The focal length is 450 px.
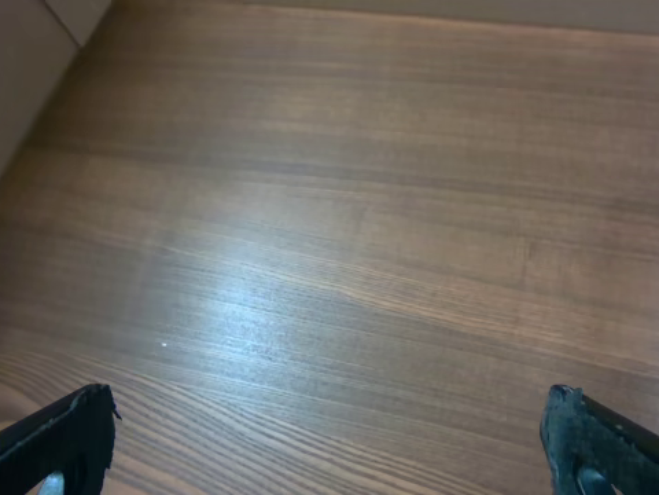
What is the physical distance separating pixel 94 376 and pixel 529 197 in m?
0.47

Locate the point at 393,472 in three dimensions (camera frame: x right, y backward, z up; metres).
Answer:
(0.053, -0.365, -0.185)

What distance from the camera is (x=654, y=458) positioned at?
0.208 ft

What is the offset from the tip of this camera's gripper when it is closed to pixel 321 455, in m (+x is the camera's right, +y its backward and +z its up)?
(-0.006, -0.284, -0.144)

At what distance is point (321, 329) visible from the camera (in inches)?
16.65

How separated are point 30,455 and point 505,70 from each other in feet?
1.84

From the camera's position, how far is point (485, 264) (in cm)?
42.3

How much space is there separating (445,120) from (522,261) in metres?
0.18

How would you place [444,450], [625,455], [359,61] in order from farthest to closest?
1. [359,61]
2. [444,450]
3. [625,455]

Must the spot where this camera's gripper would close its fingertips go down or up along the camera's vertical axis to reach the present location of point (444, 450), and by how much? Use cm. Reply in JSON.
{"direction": "down", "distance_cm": 13.4}

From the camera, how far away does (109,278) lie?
1.579 ft

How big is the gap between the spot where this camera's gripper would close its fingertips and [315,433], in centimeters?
31.9

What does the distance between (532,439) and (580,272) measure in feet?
0.51

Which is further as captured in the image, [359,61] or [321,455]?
[359,61]

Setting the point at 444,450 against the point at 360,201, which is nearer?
the point at 444,450

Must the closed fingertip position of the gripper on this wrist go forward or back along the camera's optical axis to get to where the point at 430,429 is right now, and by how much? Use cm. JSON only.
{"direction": "forward", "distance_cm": 27.9}

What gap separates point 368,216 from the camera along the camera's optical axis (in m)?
0.46

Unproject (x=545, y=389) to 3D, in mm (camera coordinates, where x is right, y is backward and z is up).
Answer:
(182, -372, -120)

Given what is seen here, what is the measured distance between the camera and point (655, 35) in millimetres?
499

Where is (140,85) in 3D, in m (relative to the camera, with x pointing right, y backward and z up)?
(-0.252, -0.594, 0.215)

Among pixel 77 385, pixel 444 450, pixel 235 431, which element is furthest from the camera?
pixel 77 385

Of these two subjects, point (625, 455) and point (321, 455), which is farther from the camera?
point (321, 455)

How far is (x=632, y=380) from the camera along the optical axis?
365 millimetres

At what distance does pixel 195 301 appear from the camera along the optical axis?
454 millimetres

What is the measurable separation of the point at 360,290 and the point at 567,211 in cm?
21.7

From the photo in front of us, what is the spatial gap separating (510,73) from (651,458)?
1.729 feet

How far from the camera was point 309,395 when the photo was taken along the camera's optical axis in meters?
0.40
